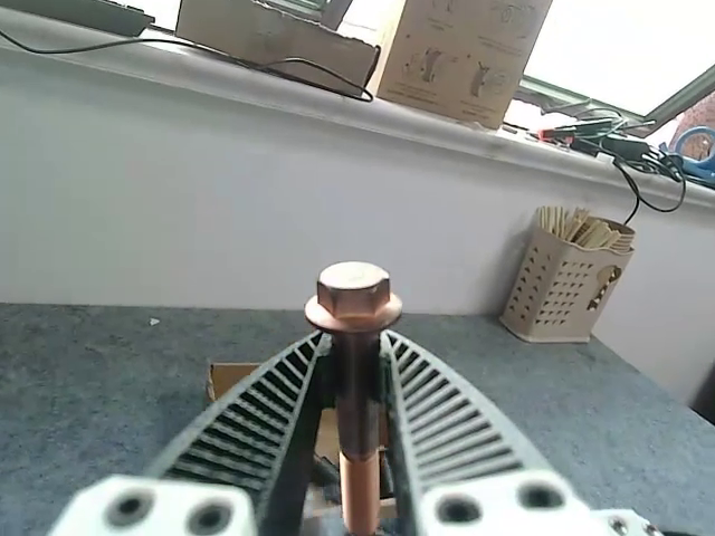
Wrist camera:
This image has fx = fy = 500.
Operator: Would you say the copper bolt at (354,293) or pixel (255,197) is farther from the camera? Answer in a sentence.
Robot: I think pixel (255,197).
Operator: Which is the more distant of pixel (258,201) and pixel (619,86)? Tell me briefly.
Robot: Looks like pixel (619,86).
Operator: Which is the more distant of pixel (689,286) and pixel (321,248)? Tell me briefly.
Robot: Pixel (689,286), by depth.
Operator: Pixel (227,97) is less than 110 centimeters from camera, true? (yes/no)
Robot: Yes.
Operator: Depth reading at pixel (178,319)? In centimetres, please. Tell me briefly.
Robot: Close to 52.4 centimeters.
